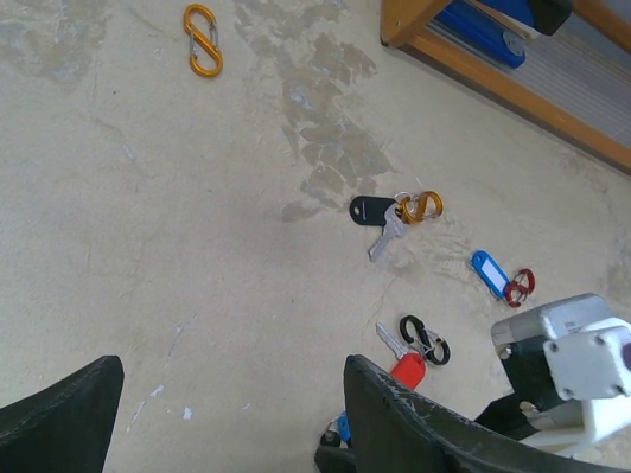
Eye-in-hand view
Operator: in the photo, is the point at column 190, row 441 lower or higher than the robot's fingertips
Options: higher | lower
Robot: lower
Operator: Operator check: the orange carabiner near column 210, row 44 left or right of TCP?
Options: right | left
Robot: left
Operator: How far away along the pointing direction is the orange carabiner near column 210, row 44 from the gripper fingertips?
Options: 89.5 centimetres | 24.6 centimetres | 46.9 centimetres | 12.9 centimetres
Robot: 24.6 centimetres
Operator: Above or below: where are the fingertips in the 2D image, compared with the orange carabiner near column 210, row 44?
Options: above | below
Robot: below
